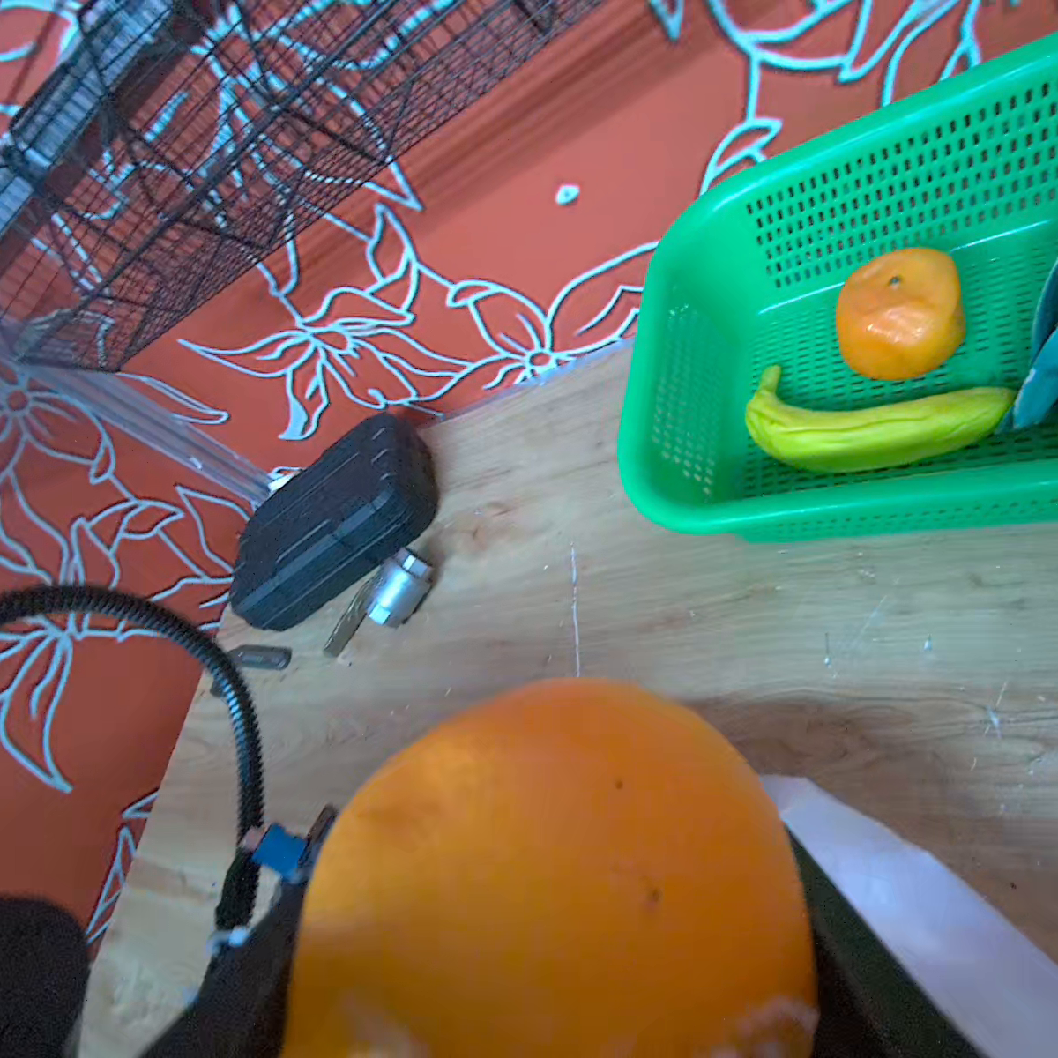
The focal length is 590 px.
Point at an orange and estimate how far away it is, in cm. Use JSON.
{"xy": [554, 897], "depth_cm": 6.4}
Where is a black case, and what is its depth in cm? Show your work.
Location: (353, 509)
Edge pixels: (230, 602), (428, 449)
Span in pixels = √((428 - 230)² + (602 - 449)²) = 250 px
True span ≈ 26.0 cm
Depth = focal length · true span / span in pixels = 590 · 26.0 / 250 = 61.4 cm
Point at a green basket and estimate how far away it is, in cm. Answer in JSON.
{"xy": [982, 163], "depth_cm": 36.7}
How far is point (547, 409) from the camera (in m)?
0.601
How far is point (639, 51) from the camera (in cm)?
40.1
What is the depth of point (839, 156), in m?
0.386
